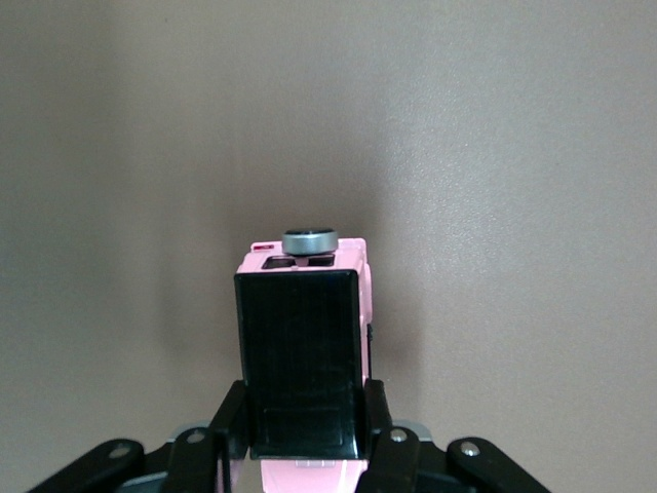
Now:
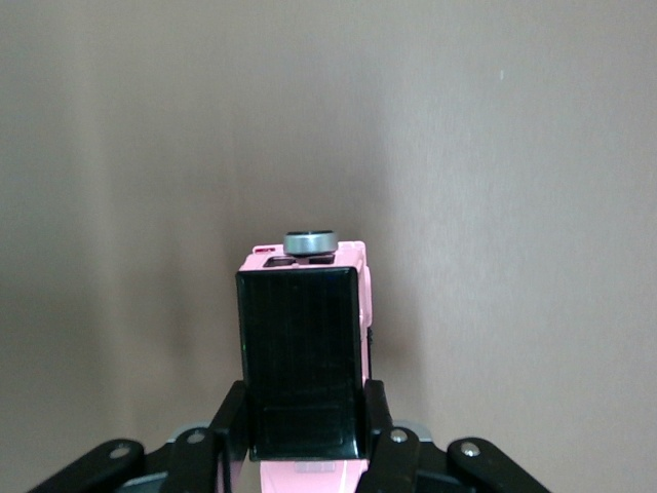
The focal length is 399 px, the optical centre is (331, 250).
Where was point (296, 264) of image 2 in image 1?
moved
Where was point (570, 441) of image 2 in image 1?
[642, 33]
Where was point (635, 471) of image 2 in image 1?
out of view
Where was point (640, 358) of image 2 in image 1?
out of view
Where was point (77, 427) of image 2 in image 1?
[71, 20]
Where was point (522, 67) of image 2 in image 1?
out of view
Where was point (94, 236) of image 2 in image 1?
out of view
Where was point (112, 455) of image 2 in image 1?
on the gripper
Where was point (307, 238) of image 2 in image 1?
moved
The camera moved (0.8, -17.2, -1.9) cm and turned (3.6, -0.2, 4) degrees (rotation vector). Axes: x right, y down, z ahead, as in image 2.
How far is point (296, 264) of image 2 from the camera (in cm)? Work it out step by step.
Same point in image 1: it moved, so can't triangulate
Depth ≈ 13.5 cm
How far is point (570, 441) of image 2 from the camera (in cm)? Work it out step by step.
Same point in image 1: (642, 33)
Lens distortion: small
Corrected for the turn = (642, 33) rotated by (-3.6, 0.2, -4) degrees = (619, 44)
Disparity in y = 44 - 441 = -397 px
Pixels from centre = 44 - 250 = -206 px
Depth = (focal length × move down - pixels from centre × move ahead) / disparity = (399 × (-17.2) - (-206) × (-1.9)) / (-397) = (-6862.8 - 391.4) / (-397) = -7254.2 / (-397) = 18.3 cm
